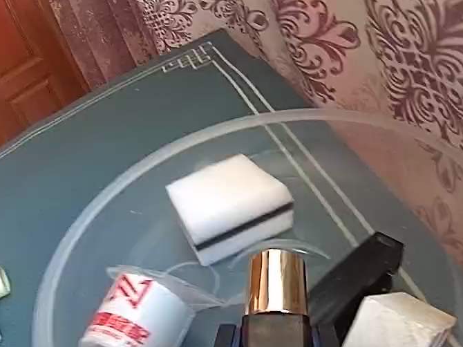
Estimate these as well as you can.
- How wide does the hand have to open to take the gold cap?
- Looks like 17 mm.
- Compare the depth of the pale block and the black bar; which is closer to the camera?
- the pale block
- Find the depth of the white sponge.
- Estimated at 215 mm.
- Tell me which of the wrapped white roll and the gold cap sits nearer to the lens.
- That's the gold cap.
